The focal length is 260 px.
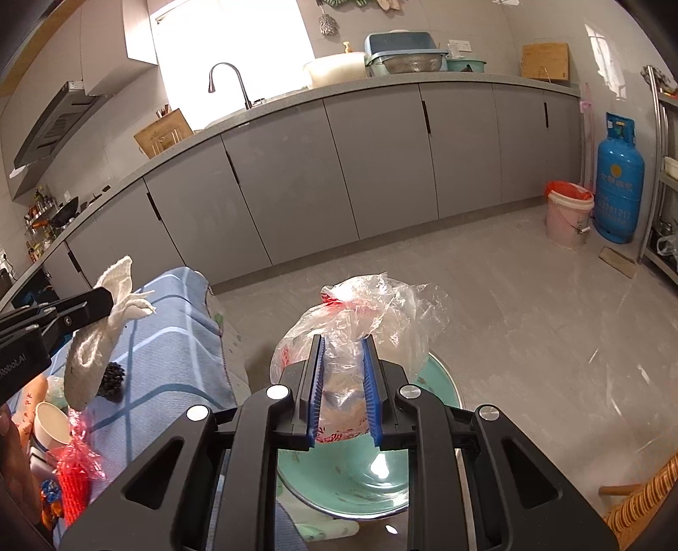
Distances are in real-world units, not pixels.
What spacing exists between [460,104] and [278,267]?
1149 mm

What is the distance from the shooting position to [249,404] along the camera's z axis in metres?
0.070

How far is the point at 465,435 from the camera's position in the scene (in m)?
0.061

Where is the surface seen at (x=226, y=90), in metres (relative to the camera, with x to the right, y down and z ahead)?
(-0.664, -1.107, 1.134)

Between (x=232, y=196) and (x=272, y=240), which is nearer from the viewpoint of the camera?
(x=232, y=196)

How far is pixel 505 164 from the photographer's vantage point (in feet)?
3.425

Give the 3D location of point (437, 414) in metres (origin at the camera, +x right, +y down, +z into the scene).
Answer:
(0.028, 0.039, 0.065)

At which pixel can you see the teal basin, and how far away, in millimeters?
(440, 382), 258 millimeters

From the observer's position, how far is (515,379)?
1.840ft

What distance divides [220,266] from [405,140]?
102.0 centimetres

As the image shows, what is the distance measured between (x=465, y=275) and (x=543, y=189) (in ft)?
2.984

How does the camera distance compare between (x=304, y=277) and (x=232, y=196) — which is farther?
(x=304, y=277)

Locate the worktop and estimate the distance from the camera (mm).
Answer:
[178,339], 274 mm

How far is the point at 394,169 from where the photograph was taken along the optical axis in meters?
1.030

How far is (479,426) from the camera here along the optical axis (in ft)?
0.191

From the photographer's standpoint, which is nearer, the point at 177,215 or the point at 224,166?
the point at 224,166

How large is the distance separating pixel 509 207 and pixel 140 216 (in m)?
1.915

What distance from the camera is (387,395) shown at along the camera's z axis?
77 mm

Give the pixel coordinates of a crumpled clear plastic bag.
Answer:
(359, 314)

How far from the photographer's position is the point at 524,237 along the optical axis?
102.6 centimetres
